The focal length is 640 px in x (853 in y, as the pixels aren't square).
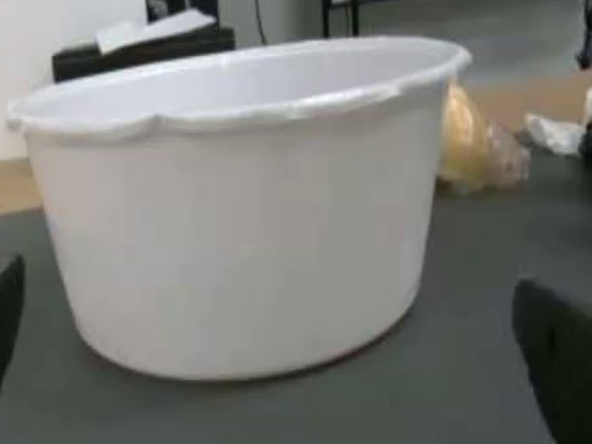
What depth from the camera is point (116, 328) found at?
0.28 metres

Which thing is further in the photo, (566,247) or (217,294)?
(566,247)

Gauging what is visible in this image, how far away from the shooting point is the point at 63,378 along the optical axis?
29.6cm

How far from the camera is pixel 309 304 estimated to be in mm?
274

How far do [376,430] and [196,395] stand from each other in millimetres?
81

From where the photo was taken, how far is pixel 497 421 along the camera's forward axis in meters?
0.26

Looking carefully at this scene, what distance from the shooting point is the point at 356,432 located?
9.94 inches

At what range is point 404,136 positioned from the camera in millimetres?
277

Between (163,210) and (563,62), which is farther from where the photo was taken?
(563,62)

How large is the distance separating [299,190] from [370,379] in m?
0.08

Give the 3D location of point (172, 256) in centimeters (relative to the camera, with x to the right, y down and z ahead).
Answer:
(-5.1, 1.1, 25.5)

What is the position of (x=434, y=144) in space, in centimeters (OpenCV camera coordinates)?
(6.3, -2.6, 30.6)

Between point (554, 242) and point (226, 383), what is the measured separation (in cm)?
22.4

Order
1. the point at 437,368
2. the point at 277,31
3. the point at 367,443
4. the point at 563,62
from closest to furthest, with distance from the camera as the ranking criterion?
the point at 367,443 → the point at 437,368 → the point at 277,31 → the point at 563,62

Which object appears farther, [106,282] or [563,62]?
[563,62]

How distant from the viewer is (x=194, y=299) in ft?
0.86

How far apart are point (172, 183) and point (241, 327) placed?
0.184ft

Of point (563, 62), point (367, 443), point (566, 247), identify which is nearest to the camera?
point (367, 443)

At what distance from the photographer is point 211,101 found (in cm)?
44.2

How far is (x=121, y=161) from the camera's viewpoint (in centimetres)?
24.4

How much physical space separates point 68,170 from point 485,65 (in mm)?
3291

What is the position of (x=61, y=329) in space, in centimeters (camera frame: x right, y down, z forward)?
(-13.1, 4.5, 34.0)

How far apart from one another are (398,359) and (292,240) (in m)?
0.07
